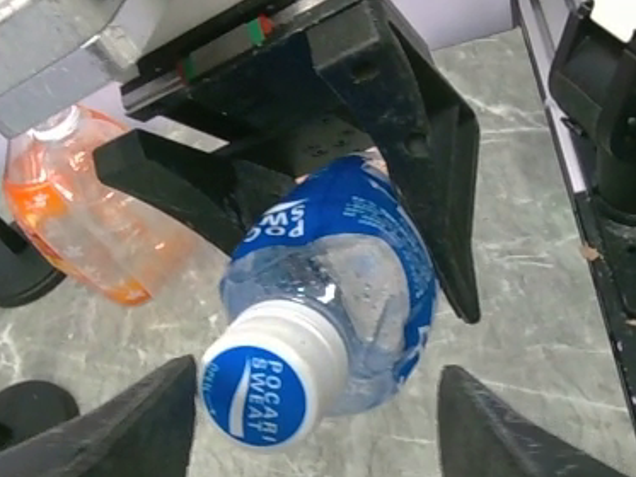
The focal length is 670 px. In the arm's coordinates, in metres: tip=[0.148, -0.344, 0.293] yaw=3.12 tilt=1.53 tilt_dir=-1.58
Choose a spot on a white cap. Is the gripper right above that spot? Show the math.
White cap: at (275, 372)
Spot straight below the gripper: (322, 387)
Gap right in the picture ≈ -0.007 m
Gap up in the picture ≈ -0.002 m
Picture right, in the arm's axes = (cos(yaw), sin(yaw)) = (cos(3.12), sin(3.12)) = (-1.000, 0.022)
Picture up, in the arm's axes = (-sin(yaw), cos(yaw)) = (-0.022, -1.000)
Move = gap right · picture right + gap up · picture up = -0.007 · (-1.000, 0.022) + (-0.002) · (-0.022, -1.000) = (0.007, 0.002) m
New position = tip + move = (0.148, -0.344) + (0.007, 0.002) = (0.155, -0.342) m
Distance to move = √(0.007² + 0.002²) = 0.007 m
Lined up (within 0.02 m)? 0.007 < 0.02, so yes
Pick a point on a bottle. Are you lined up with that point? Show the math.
Bottle: at (329, 287)
Spot straight below the gripper: (322, 387)
Gap right in the picture ≈ -0.001 m
Gap up in the picture ≈ 0.031 m
Picture right, in the arm's axes = (cos(yaw), sin(yaw)) = (cos(3.12), sin(3.12)) = (-1.000, 0.022)
Picture up, in the arm's axes = (-sin(yaw), cos(yaw)) = (-0.022, -1.000)
Move = gap right · picture right + gap up · picture up = -0.001 · (-1.000, 0.022) + 0.031 · (-0.022, -1.000) = (0.000, -0.031) m
New position = tip + move = (0.148, -0.344) + (0.000, -0.031) = (0.148, -0.375) m
Distance to move = √(0.000² + (-0.031)²) = 0.031 m
Lined up (within 0.02 m)? 0.031 ≥ 0.02, so no
